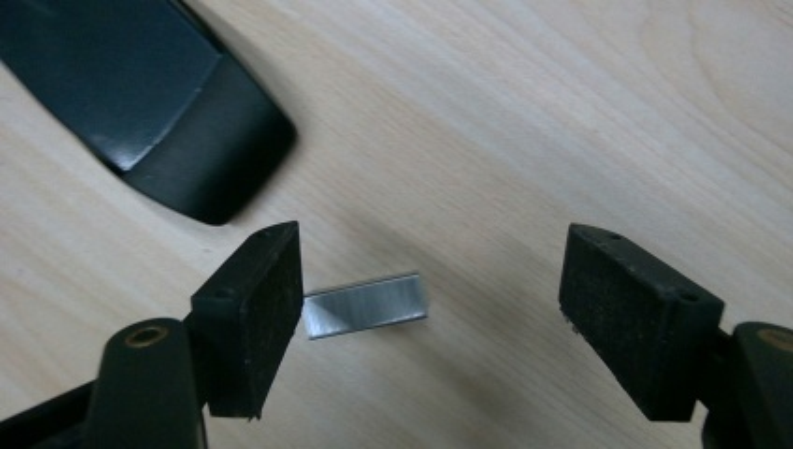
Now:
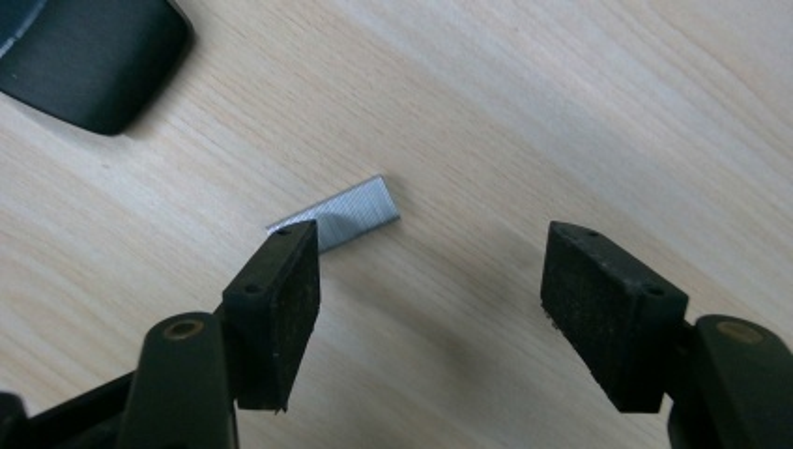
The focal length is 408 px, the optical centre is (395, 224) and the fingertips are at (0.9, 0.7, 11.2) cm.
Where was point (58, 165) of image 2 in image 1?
[165, 249]
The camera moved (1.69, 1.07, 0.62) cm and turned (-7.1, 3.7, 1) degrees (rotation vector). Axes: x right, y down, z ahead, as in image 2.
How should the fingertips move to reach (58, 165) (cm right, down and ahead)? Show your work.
Match in image 1: (165, 249)
Lens distortion: small
With the camera's turn undone = (165, 249) rotated by (7.1, -3.7, -1) degrees = (129, 203)
Shift in x = 129 - 58 = 71 px
Pixels from centre = 129 - 395 = -266 px
Depth = (focal length · move right - pixels from centre · move ahead) / shift = (408 · 1.69 - (-266) · 0.62) / 71 = (689.52 - (-164.92)) / 71 = 854.44 / 71 = 12.0 cm
Right of the camera = (x - centre x) · depth / focal length = (58 - 395) · 12.0 / 408 = -9.9 cm
Down from the camera = (y - centre y) · depth / focal length = (165 - 224) · 12.0 / 408 = -1.7 cm
From the fingertips = (right, down, depth) - fingertips = (-9.9, -1.7, 12.0) - (0.9, 0.7, 11.2) = (-10.8, -2.4, 0.8) cm
Between the fingers? no
